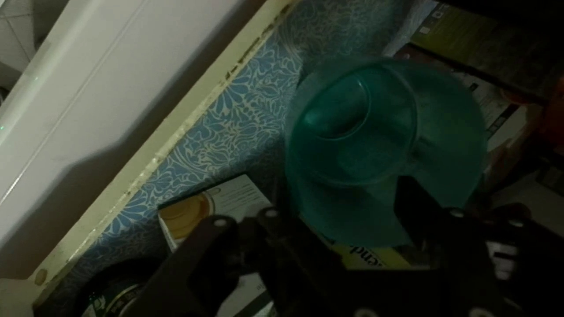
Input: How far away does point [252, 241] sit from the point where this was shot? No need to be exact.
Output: I'd say 12 cm.
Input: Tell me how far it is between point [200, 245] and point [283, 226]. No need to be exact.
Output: Best guess: 3 cm.
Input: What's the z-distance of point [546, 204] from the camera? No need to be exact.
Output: 35 cm from the camera.
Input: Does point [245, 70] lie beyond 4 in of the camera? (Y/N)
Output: Y.
